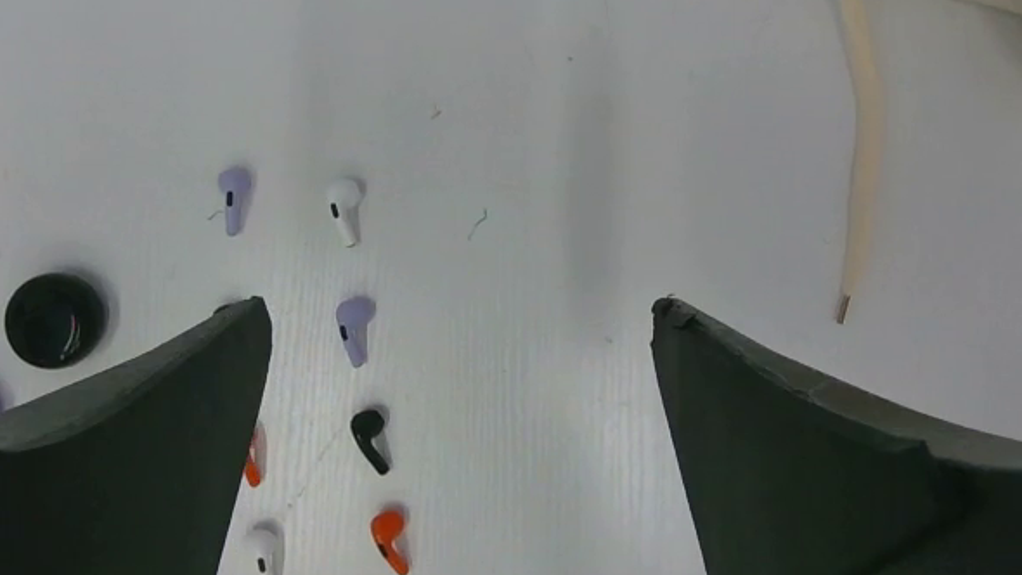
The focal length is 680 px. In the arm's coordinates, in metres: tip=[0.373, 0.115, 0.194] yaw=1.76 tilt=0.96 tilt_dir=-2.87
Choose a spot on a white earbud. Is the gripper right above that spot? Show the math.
White earbud: at (342, 194)
Spot straight below the gripper: (506, 295)
Error right in the picture: about -0.082 m
Error up in the picture: about 0.050 m
Picture right, in the arm's axes = (cos(yaw), sin(yaw)) = (cos(1.76), sin(1.76)) = (-0.188, 0.982)
Picture up, in the arm's axes = (-sin(yaw), cos(yaw)) = (-0.982, -0.188)
Move = error right * picture right + error up * picture up = -0.082 * (-0.188, 0.982) + 0.050 * (-0.982, -0.188) = (-0.034, -0.090) m
Goal = tip + move = (0.373, 0.115) + (-0.034, -0.090) = (0.339, 0.025) m
Distance to move = sqrt((-0.034)^2 + (-0.090)^2) = 0.096 m
Lined up (within 0.02 m)? 0.096 >= 0.02, so no
